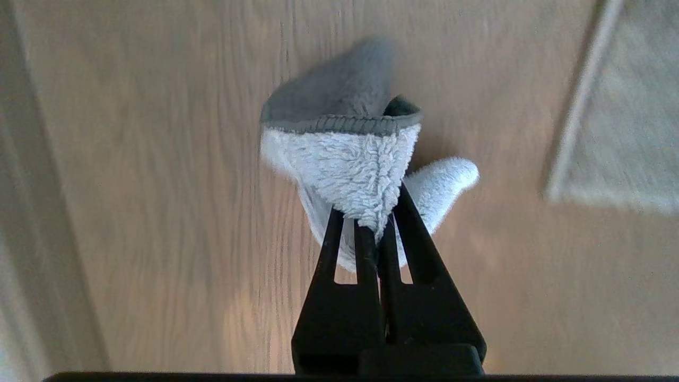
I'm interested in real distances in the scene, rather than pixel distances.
The distance from the point at (546, 179) to the point at (435, 192) is 13 cm.
Of the point at (546, 179) and the point at (590, 343), the one in front from the camera's view is the point at (546, 179).
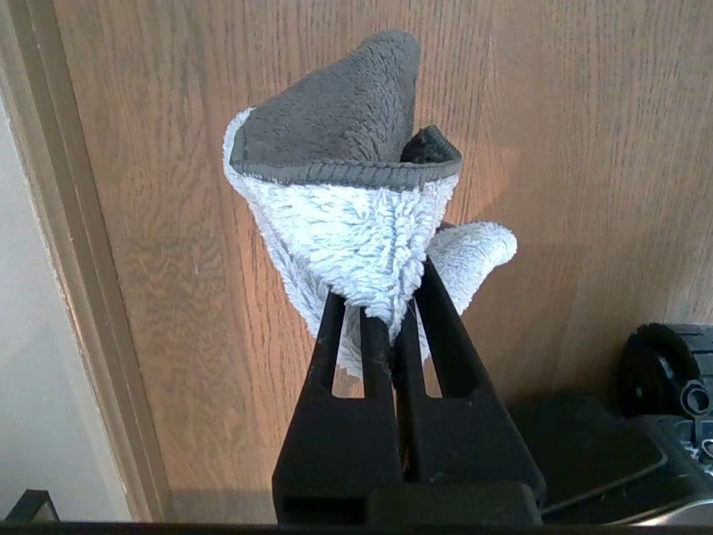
The distance from the point at (616, 458) to the baseboard located at (64, 223) is 49 cm.
Of the point at (709, 143) and the point at (616, 458), the one in front from the camera's view is the point at (616, 458).
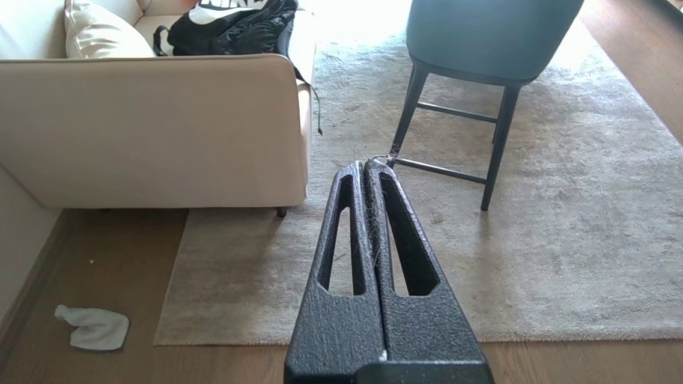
The distance from the point at (235, 20) to the sofa located at (128, 134) is 51 cm.
Of the point at (340, 285) and the point at (632, 26), the one in front from the camera's view is the point at (340, 285).
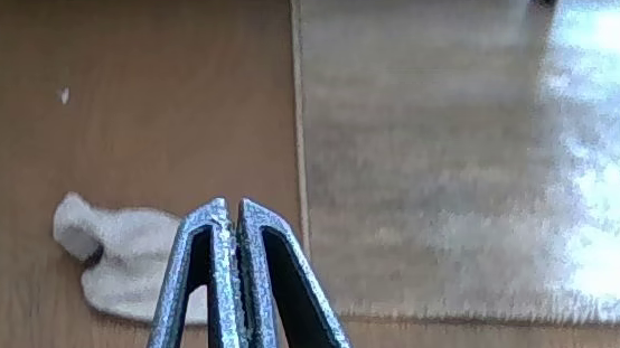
The distance from the cloth located at (119, 254) to the point at (266, 64) is 34 cm.
Of the cloth located at (119, 254) and the point at (266, 64), the one in front from the camera's view is the cloth located at (119, 254).
